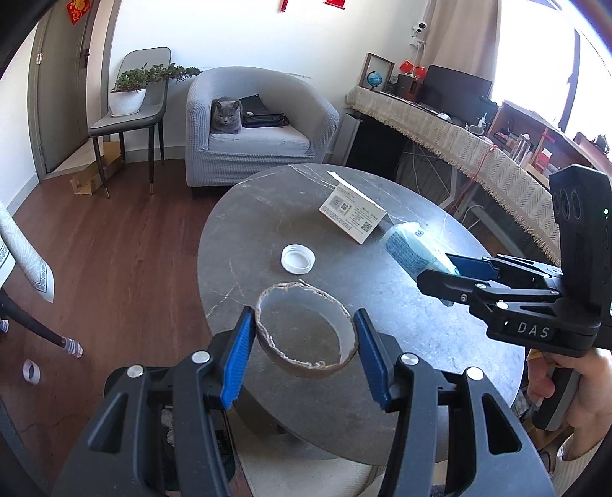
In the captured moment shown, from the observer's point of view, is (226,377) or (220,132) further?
(220,132)

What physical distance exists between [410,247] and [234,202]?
0.210 m

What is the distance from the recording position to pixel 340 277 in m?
0.226

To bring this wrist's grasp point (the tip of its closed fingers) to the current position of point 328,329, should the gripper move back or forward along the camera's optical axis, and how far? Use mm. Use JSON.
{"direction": "forward", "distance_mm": 51}

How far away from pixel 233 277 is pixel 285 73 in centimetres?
147.9

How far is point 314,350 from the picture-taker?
16.6 cm

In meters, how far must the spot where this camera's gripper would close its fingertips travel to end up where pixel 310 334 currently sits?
0.053

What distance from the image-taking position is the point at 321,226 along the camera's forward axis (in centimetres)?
27.9

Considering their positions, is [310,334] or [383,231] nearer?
[310,334]

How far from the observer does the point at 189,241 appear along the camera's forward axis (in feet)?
2.932

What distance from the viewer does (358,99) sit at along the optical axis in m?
1.370

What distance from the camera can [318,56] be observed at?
1.158m

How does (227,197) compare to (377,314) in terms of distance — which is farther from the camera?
(227,197)

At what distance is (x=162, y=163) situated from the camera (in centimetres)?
130.7

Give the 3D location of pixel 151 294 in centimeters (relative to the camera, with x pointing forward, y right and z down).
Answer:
(67.7, -52.4, 14.3)

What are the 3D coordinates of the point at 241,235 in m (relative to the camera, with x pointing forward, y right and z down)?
(0.236, -0.064, -0.019)

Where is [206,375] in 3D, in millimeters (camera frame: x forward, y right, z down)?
(69, -34, 43)

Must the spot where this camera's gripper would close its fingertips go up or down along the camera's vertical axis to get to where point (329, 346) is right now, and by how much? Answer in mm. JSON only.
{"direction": "down", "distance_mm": 37}

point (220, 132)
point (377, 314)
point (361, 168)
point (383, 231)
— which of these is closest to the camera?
point (377, 314)

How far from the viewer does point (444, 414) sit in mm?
136

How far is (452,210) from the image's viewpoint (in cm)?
112.5

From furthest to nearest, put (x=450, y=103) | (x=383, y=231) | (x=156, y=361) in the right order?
(x=450, y=103), (x=156, y=361), (x=383, y=231)

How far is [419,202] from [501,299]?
0.366 m

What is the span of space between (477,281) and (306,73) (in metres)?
1.662

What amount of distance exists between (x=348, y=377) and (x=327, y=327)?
45mm

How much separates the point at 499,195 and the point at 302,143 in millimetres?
892

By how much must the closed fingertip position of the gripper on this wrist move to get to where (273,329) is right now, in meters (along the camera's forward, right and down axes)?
(0.039, -0.023, 0.022)
